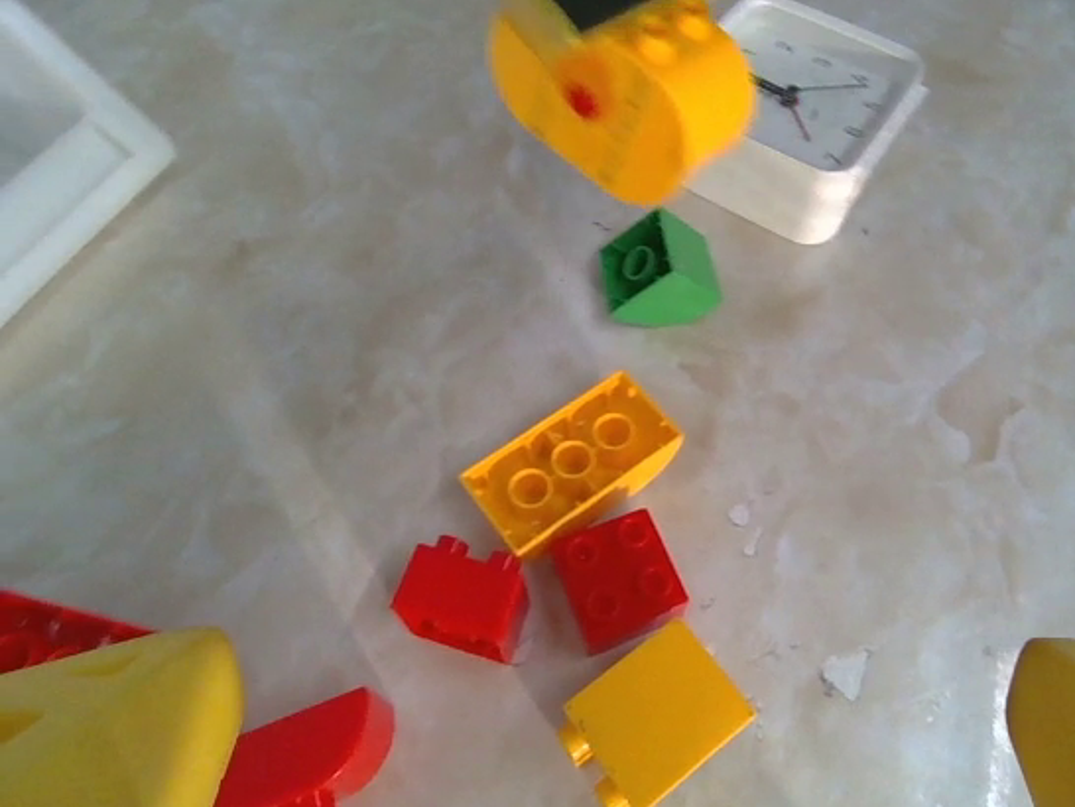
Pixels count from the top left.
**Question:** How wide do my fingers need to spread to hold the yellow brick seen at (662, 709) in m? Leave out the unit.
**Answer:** 0.038

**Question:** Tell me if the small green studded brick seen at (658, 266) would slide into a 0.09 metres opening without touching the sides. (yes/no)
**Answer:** Yes

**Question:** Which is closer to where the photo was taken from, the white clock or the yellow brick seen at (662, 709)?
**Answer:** yellow brick

